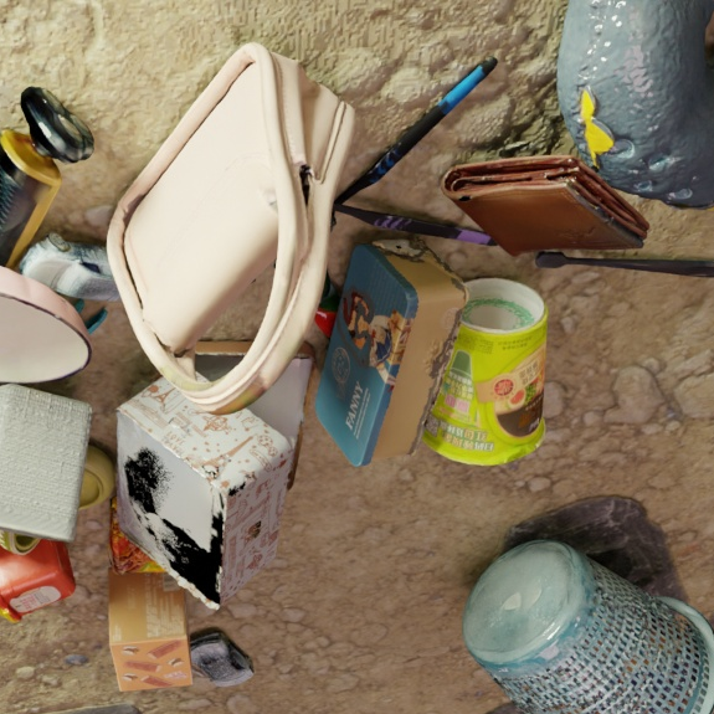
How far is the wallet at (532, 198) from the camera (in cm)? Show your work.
Endpoints: (442, 180), (648, 229)
Actual span ≈ 15.2 cm
Span in the image = √((648 − 442)² + (229 − 180)²) = 212 px
Focal length ≈ 1140 px
Distance from the camera = focal length × actual span / span in the image = 1140 × 15.2 / 212 = 81.7 cm
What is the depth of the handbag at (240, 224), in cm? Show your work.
Endpoints: (350, 105), (153, 365)
Actual span ≈ 21.0 cm
Span in the image = √((350 − 153)² + (365 − 105)²) = 326 px
Distance from the camera = focal length × actual span / span in the image = 1140 × 21.0 / 326 = 73.4 cm
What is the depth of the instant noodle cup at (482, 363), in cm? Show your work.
Endpoints: (523, 283), (472, 465)
Actual span ≈ 15.3 cm
Span in the image = √((523 − 472)² + (465 − 283)²) = 189 px
Distance from the camera = focal length × actual span / span in the image = 1140 × 15.3 / 189 = 92.3 cm
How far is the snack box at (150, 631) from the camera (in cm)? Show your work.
Endpoints: (142, 573), (153, 689)
Actual span ≈ 12.0 cm
Span in the image = √((153 − 142)² + (689 − 573)²) = 117 px
Distance from the camera = focal length × actual span / span in the image = 1140 × 12.0 / 117 = 116.9 cm
